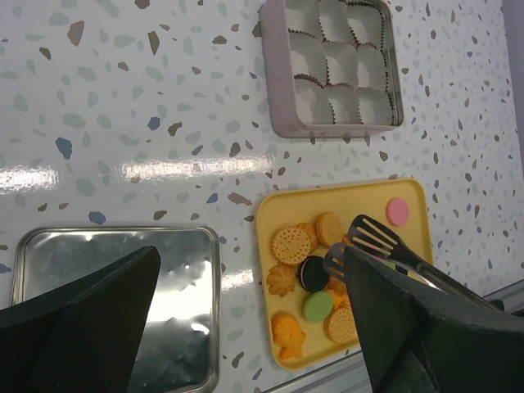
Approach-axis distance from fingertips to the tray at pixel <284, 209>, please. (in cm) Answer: 18.1cm
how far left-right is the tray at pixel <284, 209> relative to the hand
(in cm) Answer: right by 3.1cm
